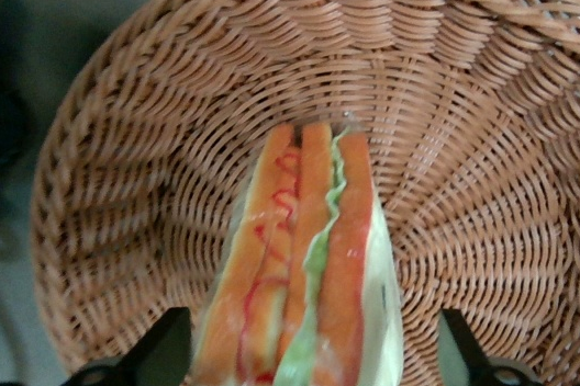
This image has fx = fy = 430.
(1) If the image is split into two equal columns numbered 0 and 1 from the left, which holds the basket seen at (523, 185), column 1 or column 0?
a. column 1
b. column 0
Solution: a
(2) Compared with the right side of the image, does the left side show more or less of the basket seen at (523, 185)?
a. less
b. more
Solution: a
